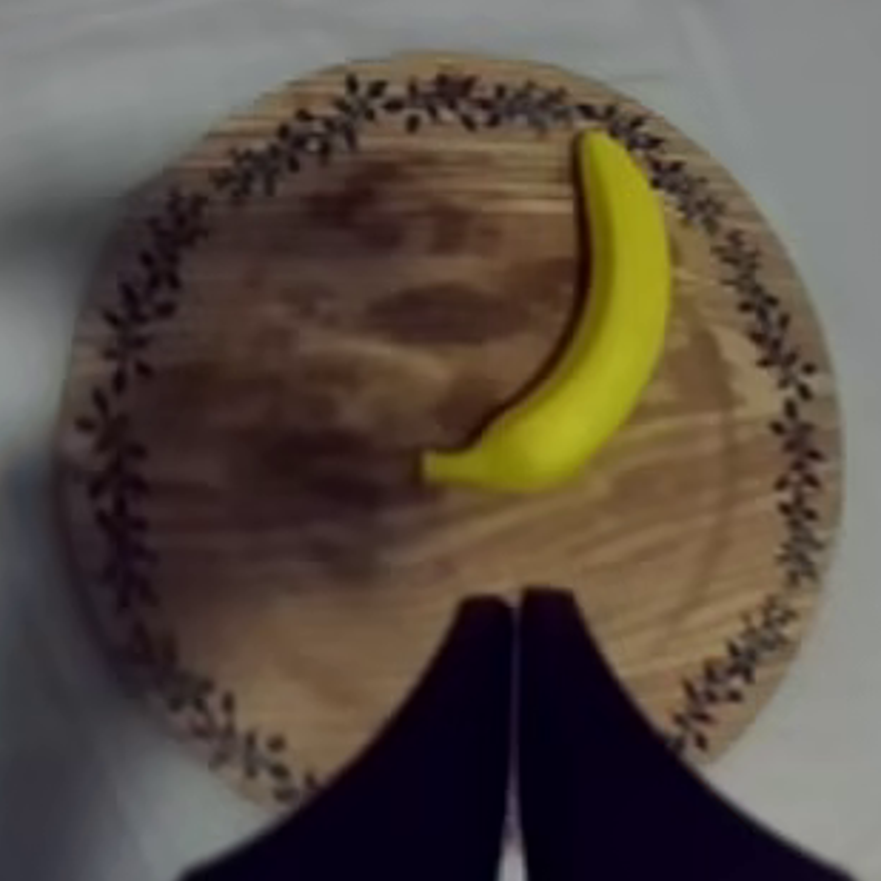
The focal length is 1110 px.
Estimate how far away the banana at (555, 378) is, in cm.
41.4
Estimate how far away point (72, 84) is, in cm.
37.9
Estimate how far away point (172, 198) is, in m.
0.380
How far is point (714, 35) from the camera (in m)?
0.473
